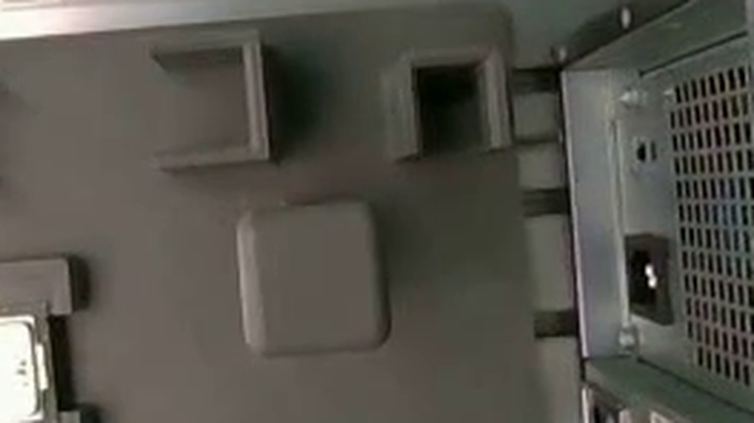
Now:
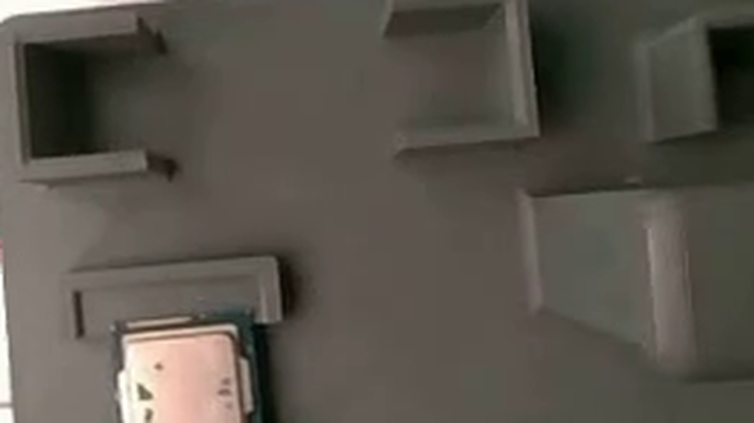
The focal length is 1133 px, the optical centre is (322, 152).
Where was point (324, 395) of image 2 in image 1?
[110, 376]
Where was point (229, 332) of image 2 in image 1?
[27, 322]
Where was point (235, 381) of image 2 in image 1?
[31, 363]
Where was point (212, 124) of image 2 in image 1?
[21, 145]
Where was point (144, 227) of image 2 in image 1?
out of view
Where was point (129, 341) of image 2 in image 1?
out of view
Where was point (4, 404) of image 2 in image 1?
out of view
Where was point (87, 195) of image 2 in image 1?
out of view
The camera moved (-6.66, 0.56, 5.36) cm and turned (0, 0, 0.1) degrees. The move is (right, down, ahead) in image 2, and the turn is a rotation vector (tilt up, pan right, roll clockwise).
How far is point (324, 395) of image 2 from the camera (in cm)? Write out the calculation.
Match in image 1: (110, 376)
Lens distortion: small
With the camera's turn undone = (110, 376) rotated by (0, 0, -0.1) degrees = (110, 376)
Parallax in x = 110 - 324 = -214 px
Pixels from centre = 110 - 322 = -212 px
Depth = (focal length * move right - pixels from centre * move ahead) / parallax = (1133 * (-6.66) - (-212) * 5.36) / (-214) = (-7545.78 - (-1136.32)) / (-214) = -6409.46 / (-214) = 30.0 cm
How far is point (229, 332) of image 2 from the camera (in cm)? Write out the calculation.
Match in image 1: (27, 322)
Lens distortion: small
With the camera's turn undone = (27, 322) rotated by (0, 0, -0.1) degrees = (27, 323)
Parallax in x = 27 - 229 = -202 px
Pixels from centre = 27 - 322 = -295 px
Depth = (focal length * move right - pixels from centre * move ahead) / parallax = (1133 * (-6.66) - (-295) * 5.36) / (-202) = (-7545.78 - (-1581.2)) / (-202) = -5964.58 / (-202) = 29.5 cm
